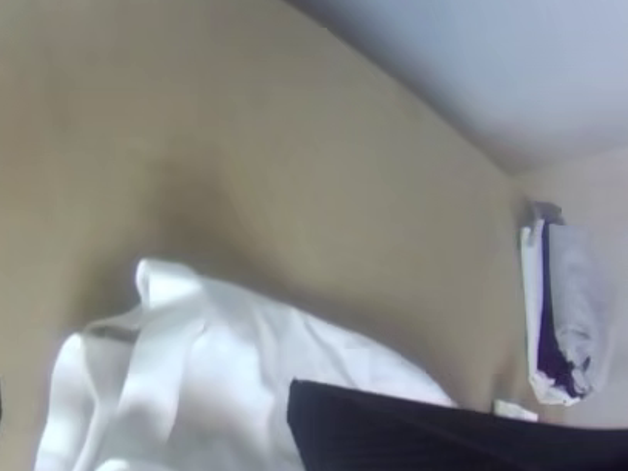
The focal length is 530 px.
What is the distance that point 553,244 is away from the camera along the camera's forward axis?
0.658 meters

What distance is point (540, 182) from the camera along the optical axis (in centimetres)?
129.6

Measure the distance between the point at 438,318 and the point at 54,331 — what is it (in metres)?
0.310

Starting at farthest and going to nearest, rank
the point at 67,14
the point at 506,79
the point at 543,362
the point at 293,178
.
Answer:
the point at 506,79
the point at 543,362
the point at 293,178
the point at 67,14

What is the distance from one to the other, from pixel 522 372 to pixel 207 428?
0.514 m

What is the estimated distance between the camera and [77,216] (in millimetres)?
173

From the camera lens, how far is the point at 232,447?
201 millimetres

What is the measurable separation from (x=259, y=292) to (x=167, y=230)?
57 mm

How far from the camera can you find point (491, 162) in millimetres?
640

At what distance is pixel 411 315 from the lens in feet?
1.199

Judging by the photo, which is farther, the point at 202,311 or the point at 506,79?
the point at 506,79

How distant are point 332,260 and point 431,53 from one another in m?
0.551

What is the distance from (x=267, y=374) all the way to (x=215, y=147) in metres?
0.104

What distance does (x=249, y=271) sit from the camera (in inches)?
9.43

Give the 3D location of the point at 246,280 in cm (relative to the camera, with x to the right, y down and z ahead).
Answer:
(-3.0, 2.0, 23.7)

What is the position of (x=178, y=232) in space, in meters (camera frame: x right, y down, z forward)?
(-0.055, -0.001, 0.210)

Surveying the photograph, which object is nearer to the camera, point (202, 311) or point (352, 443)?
point (352, 443)

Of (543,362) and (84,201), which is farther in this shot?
(543,362)

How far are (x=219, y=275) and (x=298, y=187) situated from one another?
0.081 meters

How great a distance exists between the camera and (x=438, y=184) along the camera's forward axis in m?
0.464

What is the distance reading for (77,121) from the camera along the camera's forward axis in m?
0.181

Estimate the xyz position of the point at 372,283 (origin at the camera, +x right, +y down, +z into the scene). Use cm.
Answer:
(3.7, 2.9, 32.9)

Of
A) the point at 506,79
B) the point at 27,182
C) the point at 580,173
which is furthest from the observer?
the point at 580,173
